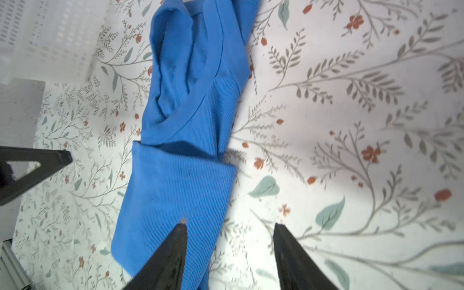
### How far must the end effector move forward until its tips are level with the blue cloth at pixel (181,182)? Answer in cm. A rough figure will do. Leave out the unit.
8

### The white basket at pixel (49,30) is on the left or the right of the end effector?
left

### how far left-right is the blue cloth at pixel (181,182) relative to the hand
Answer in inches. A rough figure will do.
2 to the left

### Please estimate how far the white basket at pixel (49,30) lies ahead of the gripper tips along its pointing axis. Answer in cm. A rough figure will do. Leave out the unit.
27

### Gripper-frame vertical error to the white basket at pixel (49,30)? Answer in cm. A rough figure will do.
12 up

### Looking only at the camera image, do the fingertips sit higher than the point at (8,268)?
yes

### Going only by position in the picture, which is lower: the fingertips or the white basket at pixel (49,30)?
the fingertips

